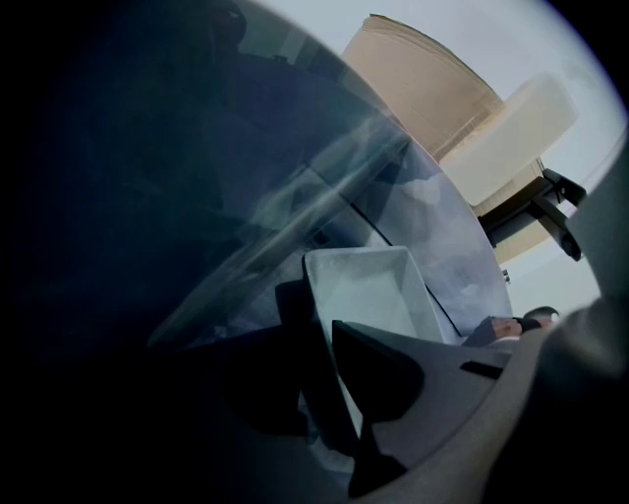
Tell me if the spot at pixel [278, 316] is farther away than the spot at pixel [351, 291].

no

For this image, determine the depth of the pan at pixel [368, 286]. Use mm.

166 millimetres

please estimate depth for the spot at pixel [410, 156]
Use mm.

148 millimetres

